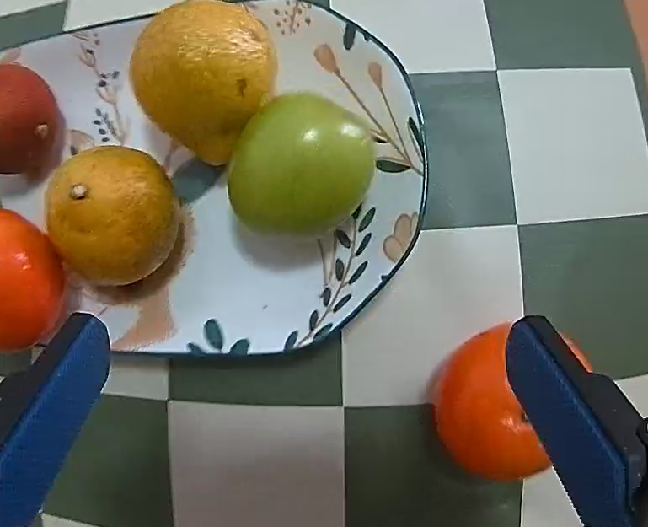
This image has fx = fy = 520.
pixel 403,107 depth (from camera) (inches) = 8.1
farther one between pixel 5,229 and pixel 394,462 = pixel 394,462
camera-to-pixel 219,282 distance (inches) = 8.9
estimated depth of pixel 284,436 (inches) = 8.9
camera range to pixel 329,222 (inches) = 7.6
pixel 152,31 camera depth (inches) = 7.2
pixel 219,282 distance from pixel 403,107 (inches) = 4.3
